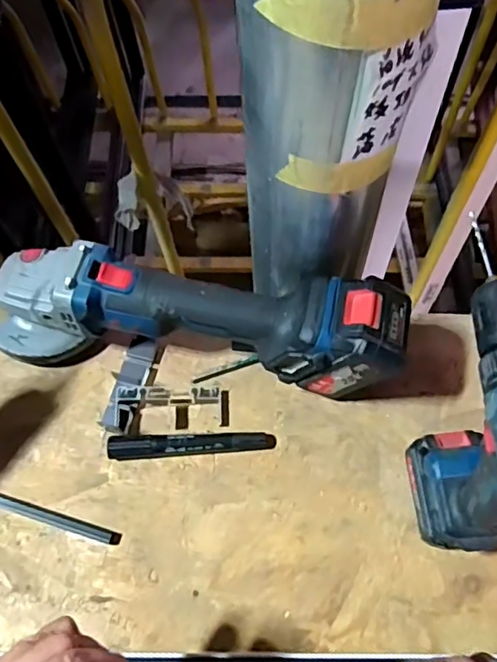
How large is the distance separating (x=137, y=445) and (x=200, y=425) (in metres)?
0.059

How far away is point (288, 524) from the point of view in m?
0.484

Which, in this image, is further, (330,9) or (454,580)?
(454,580)

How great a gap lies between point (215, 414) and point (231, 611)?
0.166m

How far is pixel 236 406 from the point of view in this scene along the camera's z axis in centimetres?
53.1

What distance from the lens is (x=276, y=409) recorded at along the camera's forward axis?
1.733 feet

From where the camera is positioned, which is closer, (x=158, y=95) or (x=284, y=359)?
(x=284, y=359)

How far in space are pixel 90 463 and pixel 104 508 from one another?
0.141 feet

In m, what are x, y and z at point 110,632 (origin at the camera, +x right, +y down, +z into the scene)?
(-0.111, 0.245, 0.462)

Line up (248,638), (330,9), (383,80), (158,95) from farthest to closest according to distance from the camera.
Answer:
1. (158,95)
2. (248,638)
3. (383,80)
4. (330,9)

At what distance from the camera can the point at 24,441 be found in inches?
20.78

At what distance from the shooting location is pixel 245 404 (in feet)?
1.742

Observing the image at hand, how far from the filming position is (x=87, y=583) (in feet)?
1.559

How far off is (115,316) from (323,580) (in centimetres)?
28.2

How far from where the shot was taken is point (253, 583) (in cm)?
46.8

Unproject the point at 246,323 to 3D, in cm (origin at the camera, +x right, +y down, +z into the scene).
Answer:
(-0.1, -0.6, 47.5)

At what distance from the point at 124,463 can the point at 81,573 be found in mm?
95

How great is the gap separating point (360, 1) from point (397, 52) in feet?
0.137

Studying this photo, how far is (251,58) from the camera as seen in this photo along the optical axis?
1.138 ft

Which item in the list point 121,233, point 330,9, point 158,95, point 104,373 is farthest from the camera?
point 158,95

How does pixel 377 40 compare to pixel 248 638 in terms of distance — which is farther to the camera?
pixel 248 638

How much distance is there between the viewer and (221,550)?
1.574ft

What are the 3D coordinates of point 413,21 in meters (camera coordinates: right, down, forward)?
(0.085, -0.159, 0.290)
